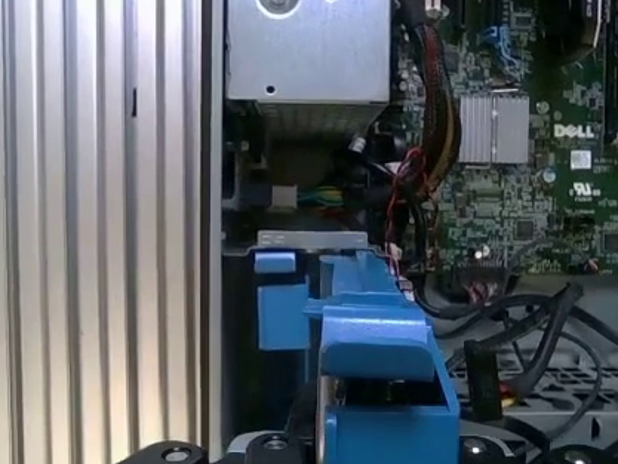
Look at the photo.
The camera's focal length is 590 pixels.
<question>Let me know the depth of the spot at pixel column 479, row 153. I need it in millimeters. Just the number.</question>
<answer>365</answer>
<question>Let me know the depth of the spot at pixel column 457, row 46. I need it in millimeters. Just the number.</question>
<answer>365</answer>
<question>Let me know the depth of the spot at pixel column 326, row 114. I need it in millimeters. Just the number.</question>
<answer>250</answer>
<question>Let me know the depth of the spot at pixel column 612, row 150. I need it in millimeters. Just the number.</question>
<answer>372</answer>
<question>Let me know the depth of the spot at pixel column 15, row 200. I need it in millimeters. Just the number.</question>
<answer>381</answer>
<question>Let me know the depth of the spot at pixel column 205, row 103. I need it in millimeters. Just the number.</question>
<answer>219</answer>
